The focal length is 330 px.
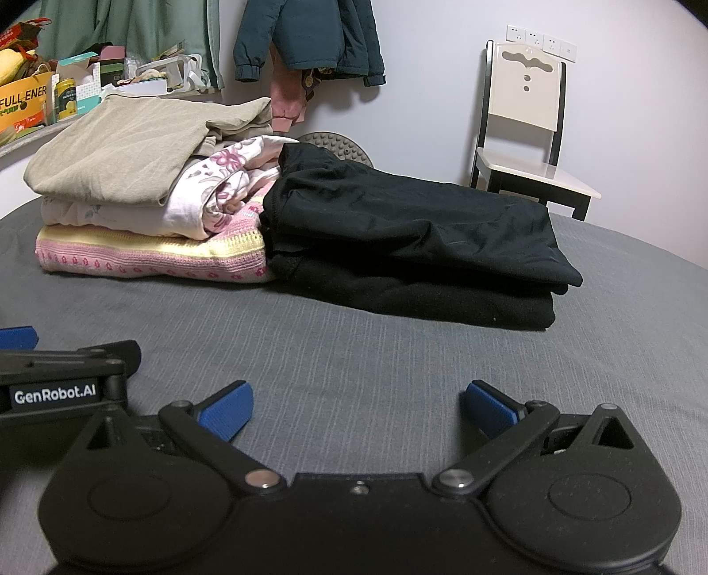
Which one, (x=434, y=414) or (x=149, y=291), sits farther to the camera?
(x=149, y=291)

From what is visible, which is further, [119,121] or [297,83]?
[297,83]

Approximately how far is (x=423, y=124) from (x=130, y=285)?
1384 mm

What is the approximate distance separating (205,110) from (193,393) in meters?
0.261

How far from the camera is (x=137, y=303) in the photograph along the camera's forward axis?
0.617 ft

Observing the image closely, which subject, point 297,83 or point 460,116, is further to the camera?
point 460,116

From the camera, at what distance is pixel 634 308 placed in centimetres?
21.2

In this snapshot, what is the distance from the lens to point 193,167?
0.174m

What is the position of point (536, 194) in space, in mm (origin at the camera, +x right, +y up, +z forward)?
(556, 343, 894)

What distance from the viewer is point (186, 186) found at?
169mm

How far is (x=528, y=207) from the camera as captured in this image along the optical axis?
0.223 m

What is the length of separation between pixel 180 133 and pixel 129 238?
3.27 inches

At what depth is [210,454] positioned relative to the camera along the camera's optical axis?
2.38 inches

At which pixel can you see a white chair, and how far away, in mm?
(526, 132), 1144 mm

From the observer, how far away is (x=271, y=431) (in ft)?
0.423

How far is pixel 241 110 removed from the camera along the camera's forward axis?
9.17 inches

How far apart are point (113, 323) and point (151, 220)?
0.071 metres

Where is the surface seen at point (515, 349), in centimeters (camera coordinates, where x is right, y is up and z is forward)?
(8.9, -2.6, 17.2)
